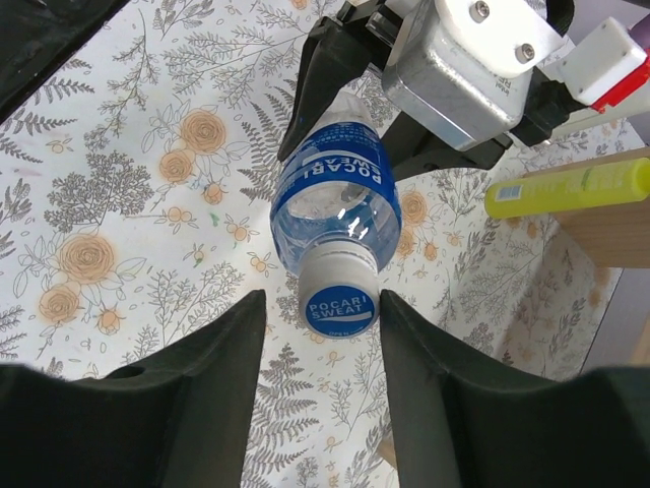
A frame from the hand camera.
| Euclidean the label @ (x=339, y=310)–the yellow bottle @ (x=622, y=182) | 35 cm |
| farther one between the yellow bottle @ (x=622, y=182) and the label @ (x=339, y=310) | the yellow bottle |
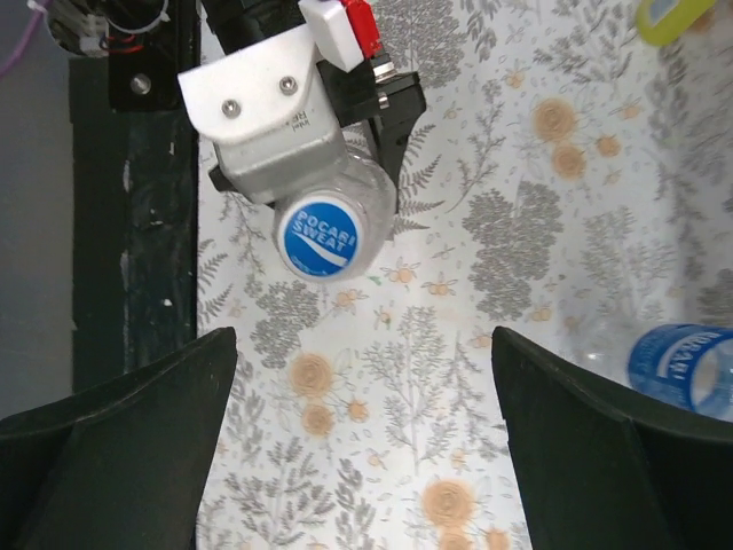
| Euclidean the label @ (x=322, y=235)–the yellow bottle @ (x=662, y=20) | 41 cm |
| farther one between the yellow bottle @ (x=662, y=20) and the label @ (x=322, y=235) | the yellow bottle |
